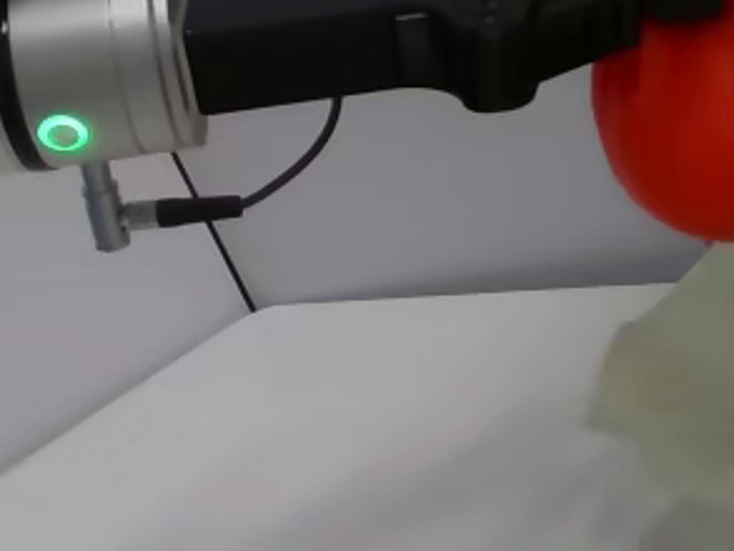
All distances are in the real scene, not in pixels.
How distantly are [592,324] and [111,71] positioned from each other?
1.191 ft

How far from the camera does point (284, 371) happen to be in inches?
33.61

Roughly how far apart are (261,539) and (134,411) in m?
0.298

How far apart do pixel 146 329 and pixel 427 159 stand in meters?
0.258

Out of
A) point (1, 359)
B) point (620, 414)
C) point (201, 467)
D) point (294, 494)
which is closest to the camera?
point (620, 414)

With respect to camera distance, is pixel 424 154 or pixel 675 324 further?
pixel 424 154

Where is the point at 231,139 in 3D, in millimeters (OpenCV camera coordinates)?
(-85, -86, 946)

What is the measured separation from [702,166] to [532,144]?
37.2cm

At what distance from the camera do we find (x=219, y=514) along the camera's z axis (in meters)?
0.692

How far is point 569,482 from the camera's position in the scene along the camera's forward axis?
1.835 ft

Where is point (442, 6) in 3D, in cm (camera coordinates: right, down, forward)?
(1.9, -6.8, 38.1)

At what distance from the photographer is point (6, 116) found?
1.303ft

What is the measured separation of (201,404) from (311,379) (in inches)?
3.24

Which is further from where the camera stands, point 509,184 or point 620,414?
point 509,184

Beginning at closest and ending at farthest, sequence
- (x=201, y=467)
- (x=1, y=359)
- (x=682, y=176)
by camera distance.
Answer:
(x=682, y=176) → (x=201, y=467) → (x=1, y=359)

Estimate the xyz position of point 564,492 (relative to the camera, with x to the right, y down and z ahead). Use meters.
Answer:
(0.071, 0.078, 0.555)

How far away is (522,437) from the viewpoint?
619mm

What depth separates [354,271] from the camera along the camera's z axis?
92.6 centimetres

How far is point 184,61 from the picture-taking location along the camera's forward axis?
0.395 meters

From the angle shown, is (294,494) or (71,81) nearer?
(71,81)

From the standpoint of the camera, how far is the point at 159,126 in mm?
402

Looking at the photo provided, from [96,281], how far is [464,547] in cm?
47.1

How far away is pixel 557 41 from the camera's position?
1.255 ft
